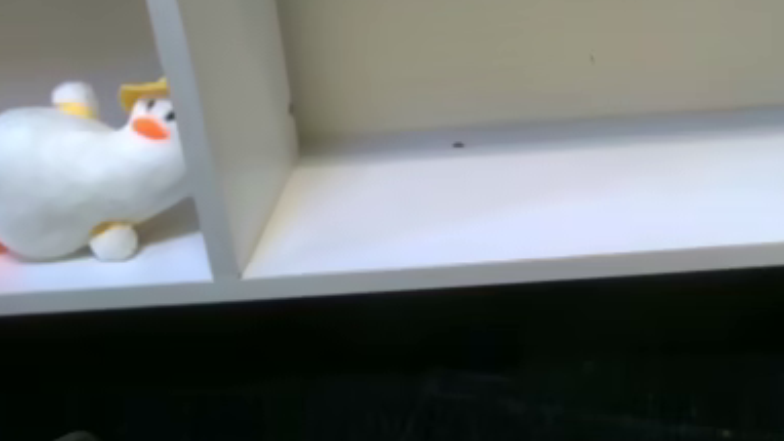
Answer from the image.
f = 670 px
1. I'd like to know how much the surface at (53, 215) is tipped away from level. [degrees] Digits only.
86
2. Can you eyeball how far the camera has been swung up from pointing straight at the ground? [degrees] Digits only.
64
